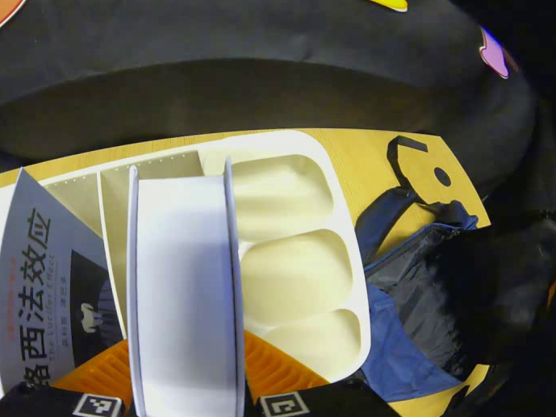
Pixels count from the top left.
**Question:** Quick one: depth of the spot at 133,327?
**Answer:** 0.069 metres

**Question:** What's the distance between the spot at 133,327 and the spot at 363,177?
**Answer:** 0.472 metres

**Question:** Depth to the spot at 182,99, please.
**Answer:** 0.342 metres

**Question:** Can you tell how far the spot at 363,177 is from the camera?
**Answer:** 0.472 metres

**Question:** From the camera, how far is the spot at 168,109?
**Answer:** 0.349 metres

